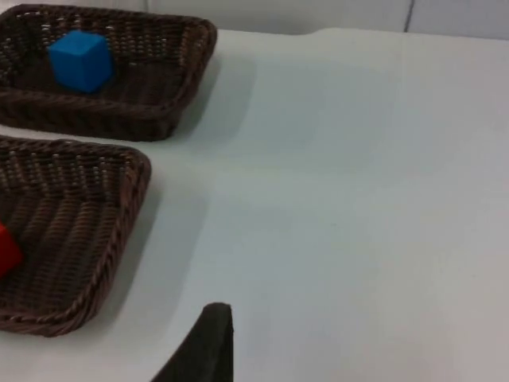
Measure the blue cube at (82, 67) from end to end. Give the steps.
Physical size ≈ 7.7 cm
Opposite edges: (73, 31), (89, 92)
Apparent size = sqrt((89 - 73)^2 + (92 - 31)^2) = 63 px
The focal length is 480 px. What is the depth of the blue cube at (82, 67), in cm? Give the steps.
Distance from the camera = focal length * physical size / apparent size = 480 * 7.7 / 63 = 58.7 cm
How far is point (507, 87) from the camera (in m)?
0.625
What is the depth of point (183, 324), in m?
0.421
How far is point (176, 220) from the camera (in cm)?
49.7
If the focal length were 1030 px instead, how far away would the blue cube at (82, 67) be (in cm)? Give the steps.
Distance from the camera = focal length * physical size / apparent size = 1030 * 7.7 / 63 = 125.9 cm
